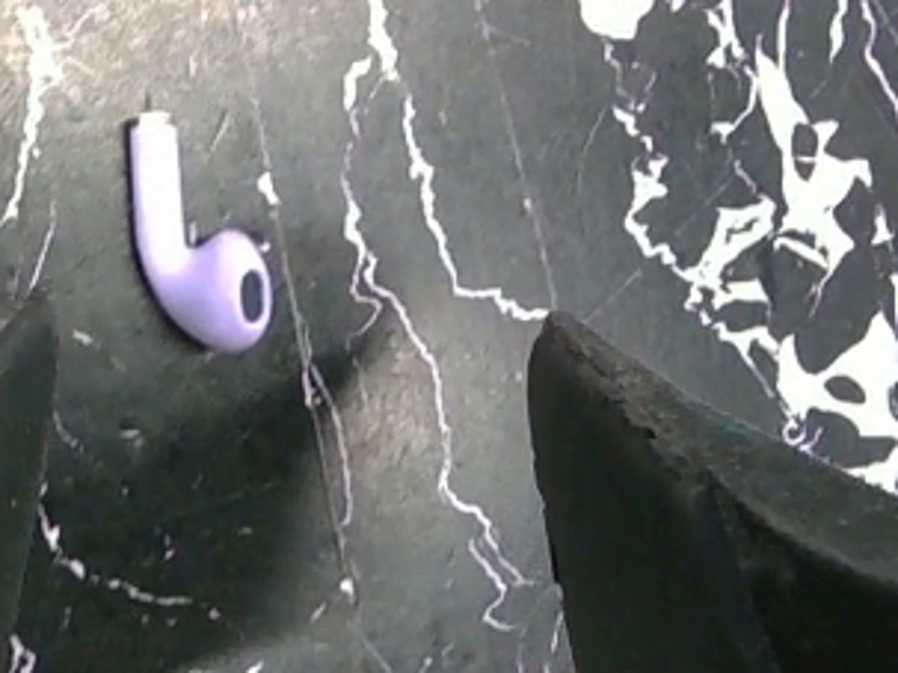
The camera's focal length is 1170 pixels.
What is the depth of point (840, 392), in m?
0.201
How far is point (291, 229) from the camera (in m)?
0.164
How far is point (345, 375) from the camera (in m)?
0.168
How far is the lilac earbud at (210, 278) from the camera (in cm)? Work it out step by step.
True size ≈ 2.8 cm
Edges: (131, 166), (256, 343)
Apparent size = √((256 − 131)² + (343 − 166)²) = 217 px
Depth = focal length × true size ÷ apparent size = 1170 × 2.8 ÷ 217 = 15.1 cm
